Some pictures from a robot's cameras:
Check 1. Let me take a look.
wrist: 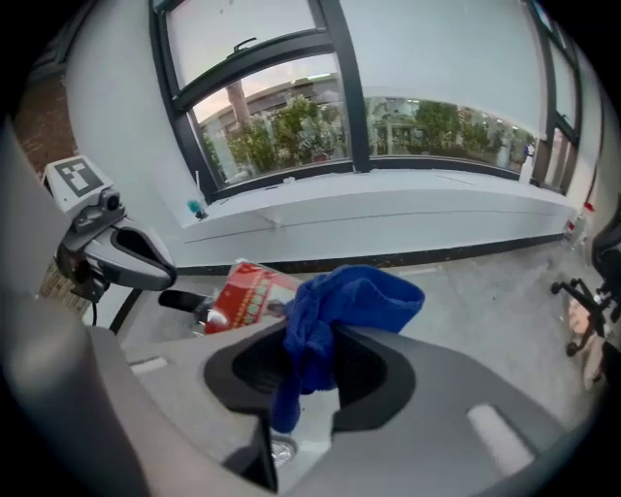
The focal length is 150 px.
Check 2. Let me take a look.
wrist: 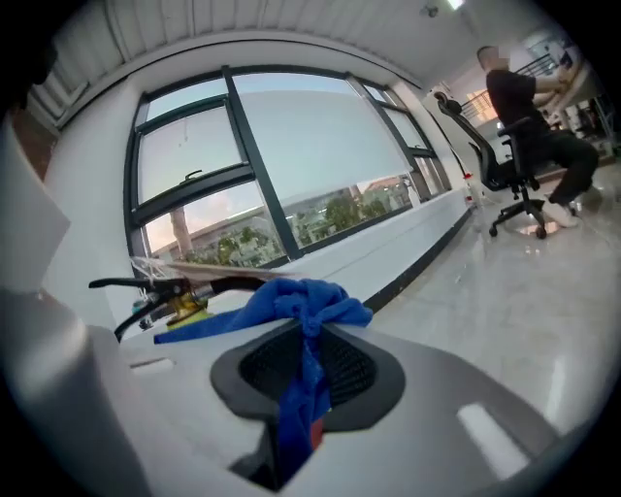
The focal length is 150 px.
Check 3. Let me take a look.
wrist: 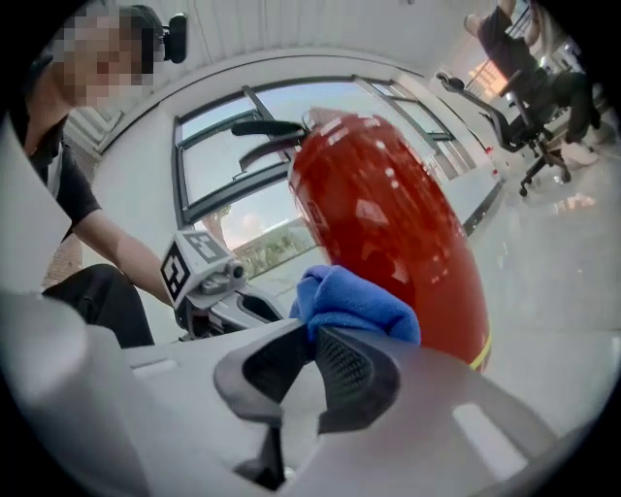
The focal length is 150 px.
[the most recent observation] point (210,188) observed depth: 92.8 centimetres
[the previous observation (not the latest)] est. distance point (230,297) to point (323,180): 98.3 centimetres
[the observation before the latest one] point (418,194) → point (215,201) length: 194.5 centimetres
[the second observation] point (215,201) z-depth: 82.0 centimetres
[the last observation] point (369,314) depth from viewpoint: 9.2 centimetres
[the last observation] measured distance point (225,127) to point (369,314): 173.6 centimetres
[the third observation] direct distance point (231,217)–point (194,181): 50.1 centimetres
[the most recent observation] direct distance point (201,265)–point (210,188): 112.4 centimetres
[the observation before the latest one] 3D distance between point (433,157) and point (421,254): 206.5 centimetres
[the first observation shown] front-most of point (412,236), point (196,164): Point (412,236)
